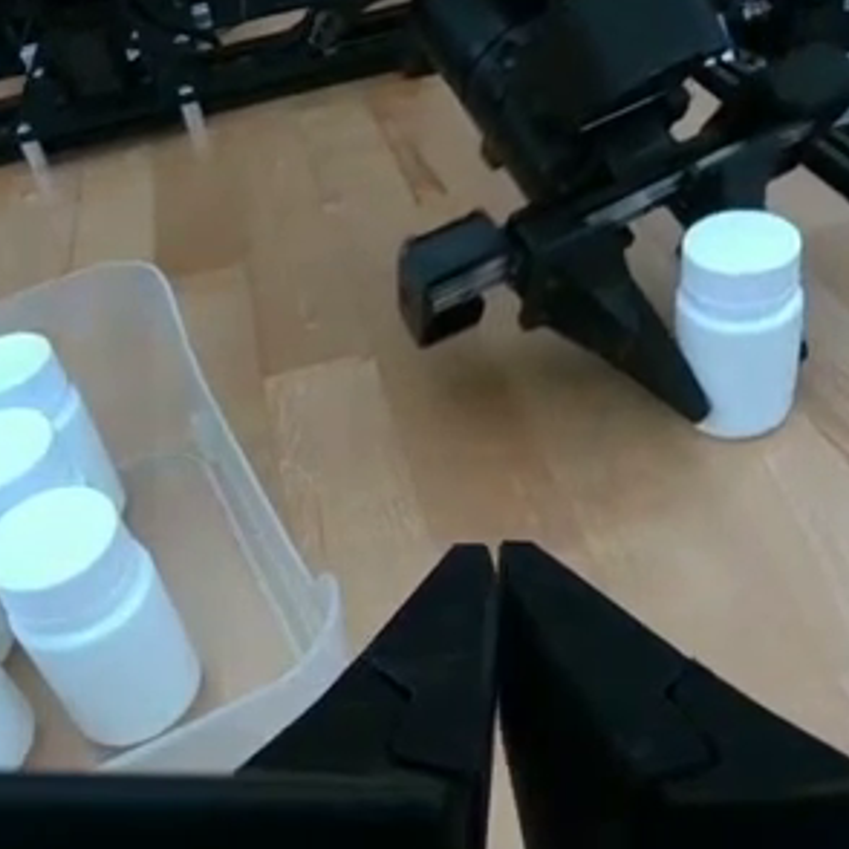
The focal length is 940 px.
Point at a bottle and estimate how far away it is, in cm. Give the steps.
Pixel: (70, 567)
Edges: (27, 650), (159, 584)
Span in the image = √((159 − 27)² + (650 − 584)²) = 148 px
True span ≈ 3.7 cm
Depth = focal length × true span / span in the image = 940 × 3.7 / 148 = 23.5 cm
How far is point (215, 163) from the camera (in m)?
0.577
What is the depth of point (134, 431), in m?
0.373
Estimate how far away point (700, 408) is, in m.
0.323
